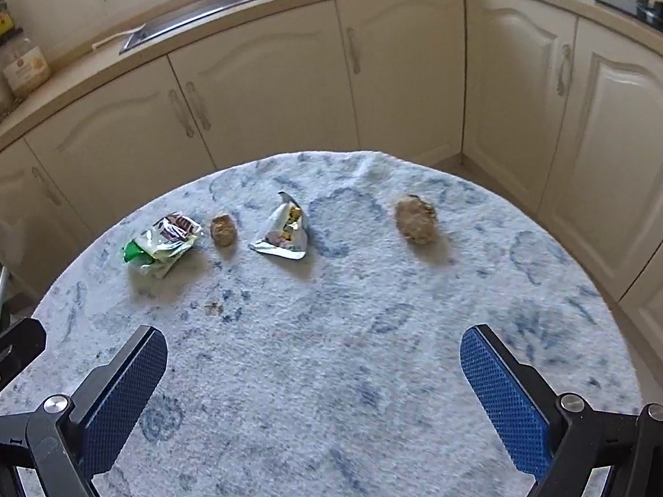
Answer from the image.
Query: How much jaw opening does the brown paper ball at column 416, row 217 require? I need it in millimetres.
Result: Probably around 31 millimetres.
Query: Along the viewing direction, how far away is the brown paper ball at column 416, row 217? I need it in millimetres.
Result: 254 millimetres or so.
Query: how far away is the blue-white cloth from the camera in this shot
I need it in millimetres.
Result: Close to 181 millimetres.
